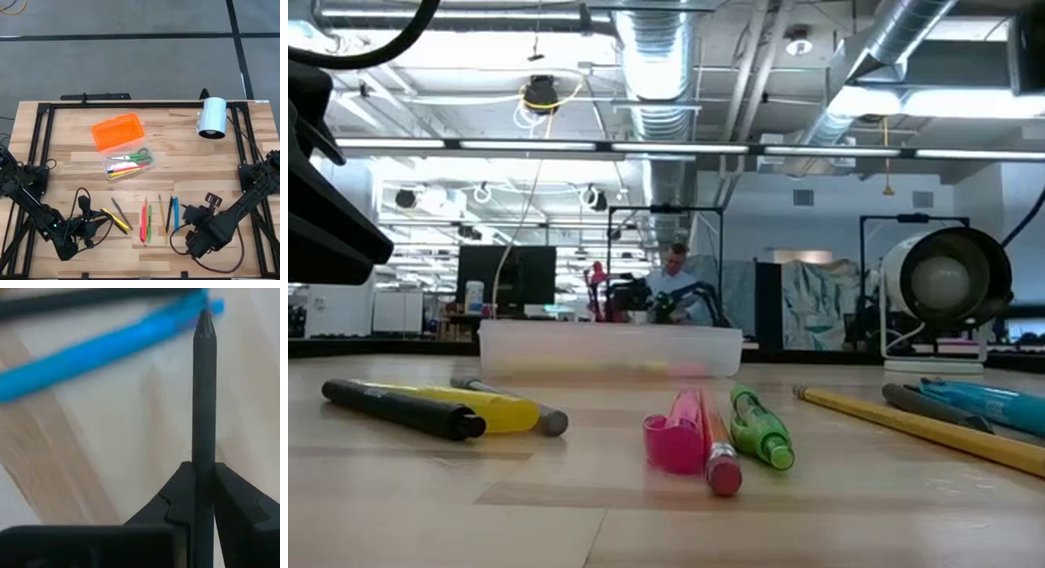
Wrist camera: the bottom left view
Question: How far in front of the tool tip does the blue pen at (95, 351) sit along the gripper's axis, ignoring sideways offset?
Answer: 41 mm forward.

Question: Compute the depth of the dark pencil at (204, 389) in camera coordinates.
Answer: It's 96 mm away.

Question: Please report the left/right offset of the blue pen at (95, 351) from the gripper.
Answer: Roughly 53 mm left for the blue pen at (95, 351).

